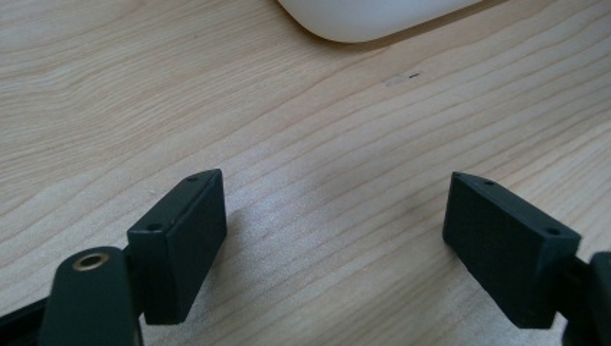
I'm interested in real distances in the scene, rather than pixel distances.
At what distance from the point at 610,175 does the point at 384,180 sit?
8.5 centimetres

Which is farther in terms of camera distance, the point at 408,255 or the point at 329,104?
the point at 329,104

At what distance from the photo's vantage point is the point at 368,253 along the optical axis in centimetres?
10.1

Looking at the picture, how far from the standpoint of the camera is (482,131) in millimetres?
125

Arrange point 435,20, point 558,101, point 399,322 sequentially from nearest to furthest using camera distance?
point 399,322, point 558,101, point 435,20

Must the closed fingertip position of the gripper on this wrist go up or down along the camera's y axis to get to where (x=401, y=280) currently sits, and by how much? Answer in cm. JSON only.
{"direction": "down", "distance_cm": 2.6}

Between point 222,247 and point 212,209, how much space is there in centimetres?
2.4

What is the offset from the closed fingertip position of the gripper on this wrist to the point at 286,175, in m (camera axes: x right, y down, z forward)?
(-0.017, -0.007, 0.001)

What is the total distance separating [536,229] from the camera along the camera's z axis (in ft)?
0.19

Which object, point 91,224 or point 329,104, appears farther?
point 329,104

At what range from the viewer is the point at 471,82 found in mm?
138

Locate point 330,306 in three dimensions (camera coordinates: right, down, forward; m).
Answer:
(0.007, 0.040, 0.094)

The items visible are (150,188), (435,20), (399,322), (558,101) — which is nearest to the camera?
(399,322)

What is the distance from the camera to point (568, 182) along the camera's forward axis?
0.374 ft

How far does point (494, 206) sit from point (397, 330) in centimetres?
4.7

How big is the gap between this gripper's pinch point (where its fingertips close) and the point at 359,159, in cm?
1.7

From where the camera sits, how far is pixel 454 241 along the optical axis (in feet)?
0.32

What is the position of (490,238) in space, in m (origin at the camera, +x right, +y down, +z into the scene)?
(0.041, 0.014, 0.069)

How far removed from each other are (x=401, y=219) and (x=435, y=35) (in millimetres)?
100

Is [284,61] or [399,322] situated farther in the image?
[284,61]

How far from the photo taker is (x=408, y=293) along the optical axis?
0.10 m

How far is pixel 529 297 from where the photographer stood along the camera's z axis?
5.9 cm

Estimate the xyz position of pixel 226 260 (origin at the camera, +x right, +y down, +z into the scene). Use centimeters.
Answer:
(-2.5, 2.8, 10.0)

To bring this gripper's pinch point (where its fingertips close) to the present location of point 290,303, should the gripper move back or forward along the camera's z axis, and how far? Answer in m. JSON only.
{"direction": "back", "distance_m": 0.020}

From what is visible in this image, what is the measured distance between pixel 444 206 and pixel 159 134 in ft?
0.36

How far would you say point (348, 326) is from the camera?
3.58 inches

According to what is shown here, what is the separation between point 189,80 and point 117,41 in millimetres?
46
